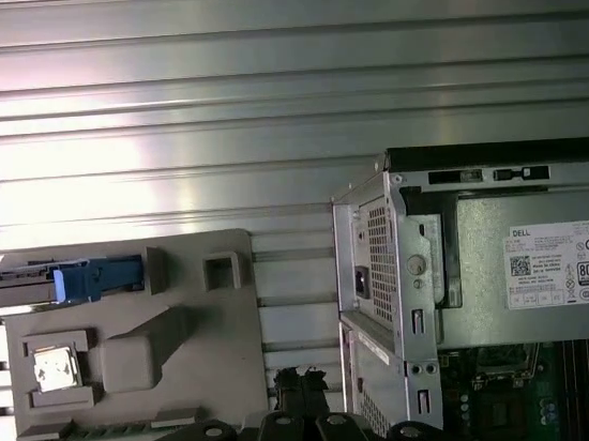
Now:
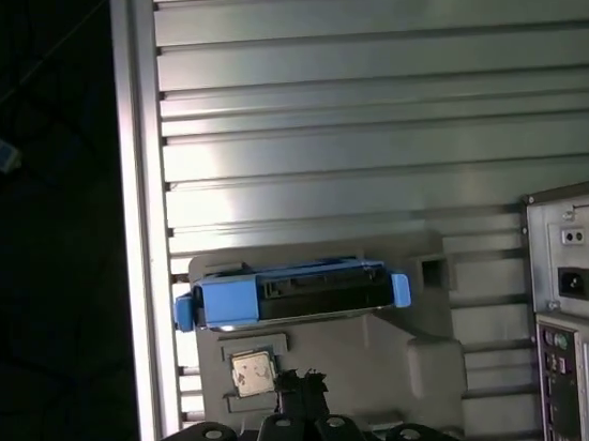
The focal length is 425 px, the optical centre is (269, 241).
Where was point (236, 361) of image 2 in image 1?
[37, 356]
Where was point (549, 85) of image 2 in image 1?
[363, 84]
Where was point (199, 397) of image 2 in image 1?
[9, 392]
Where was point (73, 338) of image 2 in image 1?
hidden
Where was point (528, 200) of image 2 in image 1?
[331, 199]
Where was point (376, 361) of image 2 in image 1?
[182, 358]
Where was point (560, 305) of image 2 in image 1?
[359, 304]
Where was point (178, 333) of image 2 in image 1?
out of view
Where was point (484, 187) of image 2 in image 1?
[295, 186]
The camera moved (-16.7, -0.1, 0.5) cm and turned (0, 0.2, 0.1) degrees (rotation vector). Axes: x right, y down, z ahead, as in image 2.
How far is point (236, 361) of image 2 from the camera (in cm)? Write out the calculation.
In image 1: (37, 356)
Lens distortion: small
Corrected for the turn = (37, 356) rotated by (0, -0.2, -0.1) degrees = (35, 357)
Parallax in x = 35 - 236 = -201 px
Pixels from centre = 35 - 269 = -234 px
Depth = (focal length * move right - pixels from centre * move ahead) / parallax = (425 * (-16.7) - (-234) * 0.5) / (-201) = (-7097.5 - (-117)) / (-201) = -6980.5 / (-201) = 34.7 cm
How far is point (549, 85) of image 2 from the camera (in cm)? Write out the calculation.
In image 1: (363, 84)
Lens distortion: small
Corrected for the turn = (363, 84) rotated by (0, -0.2, -0.1) degrees = (361, 84)
Parallax in x = 361 - 549 = -188 px
Pixels from centre = 361 - 269 = 92 px
Depth = (focal length * move right - pixels from centre * move ahead) / parallax = (425 * (-16.7) - 92 * 0.5) / (-188) = (-7097.5 - 46) / (-188) = -7143.5 / (-188) = 38.0 cm
